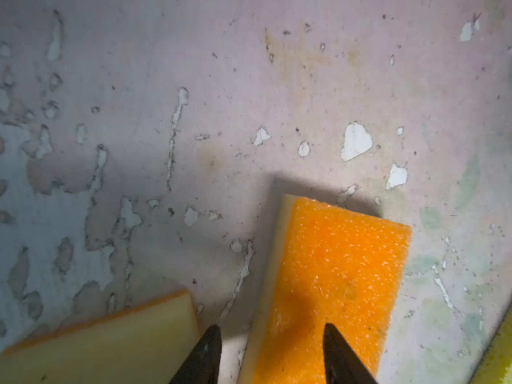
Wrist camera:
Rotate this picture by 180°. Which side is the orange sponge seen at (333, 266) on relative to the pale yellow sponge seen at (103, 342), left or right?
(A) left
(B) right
A

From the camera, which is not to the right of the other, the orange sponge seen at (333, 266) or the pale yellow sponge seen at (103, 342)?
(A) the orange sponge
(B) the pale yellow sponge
B

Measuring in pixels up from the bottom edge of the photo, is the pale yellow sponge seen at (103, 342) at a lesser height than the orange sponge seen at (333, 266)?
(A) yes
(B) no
A

